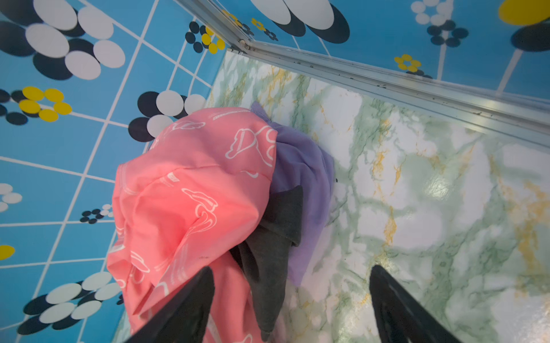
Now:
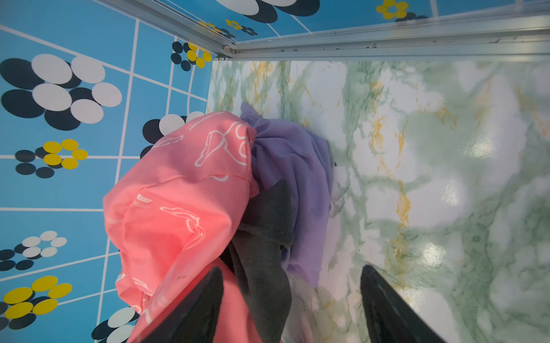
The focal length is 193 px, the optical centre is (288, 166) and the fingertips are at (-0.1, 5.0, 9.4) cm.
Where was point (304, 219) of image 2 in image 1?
[303, 224]
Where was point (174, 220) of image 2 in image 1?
[186, 202]
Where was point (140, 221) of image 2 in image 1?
[155, 197]
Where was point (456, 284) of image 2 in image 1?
[422, 298]
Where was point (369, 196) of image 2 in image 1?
[362, 214]
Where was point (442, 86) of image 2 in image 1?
[437, 139]
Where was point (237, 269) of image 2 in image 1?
[245, 259]
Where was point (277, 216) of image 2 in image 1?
[294, 218]
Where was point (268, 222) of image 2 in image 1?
[286, 221]
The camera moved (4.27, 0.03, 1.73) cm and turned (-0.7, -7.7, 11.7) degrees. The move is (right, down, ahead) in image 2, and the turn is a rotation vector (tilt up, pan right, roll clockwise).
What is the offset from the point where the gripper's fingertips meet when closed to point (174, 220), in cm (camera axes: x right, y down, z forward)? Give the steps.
In image 1: (186, 202)
Lens distortion: small
With the camera's turn undone = (186, 202) rotated by (0.7, 7.7, -11.7) degrees = (226, 214)
Parallax in x = 226 - 174 = 52 px
Pixels from centre = 226 - 288 = -62 px
Depth = (focal length * move right - pixels from centre * move ahead) / parallax = (193 * 4.27 - (-62) * 1.73) / 52 = (824.11 - (-107.26)) / 52 = 931.37 / 52 = 17.9 cm
Right of the camera ≈ -10.8 cm
Down from the camera ≈ 4.7 cm
From the fingertips = (right, down, depth) - fingertips = (-10.8, 4.7, 17.9) - (-0.1, 5.0, 9.4) = (-10.7, -0.3, 8.5) cm
Is that point where the fingertips would close? no
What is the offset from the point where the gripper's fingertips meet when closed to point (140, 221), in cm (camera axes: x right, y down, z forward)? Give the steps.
In image 1: (155, 197)
Lens distortion: small
With the camera's turn undone = (155, 197) rotated by (0.7, 7.7, -11.7) degrees = (198, 214)
Parallax in x = 198 - 140 = 58 px
Pixels from centre = 198 - 288 = -90 px
Depth = (focal length * move right - pixels from centre * move ahead) / parallax = (193 * 4.27 - (-90) * 1.73) / 58 = (824.11 - (-155.7)) / 58 = 979.81 / 58 = 16.9 cm
Right of the camera ≈ -13.2 cm
Down from the camera ≈ 4.5 cm
From the fingertips = (right, down, depth) - fingertips = (-13.2, 4.5, 16.9) - (-0.1, 5.0, 9.4) = (-13.1, -0.5, 7.5) cm
Is that point where the fingertips would close? no
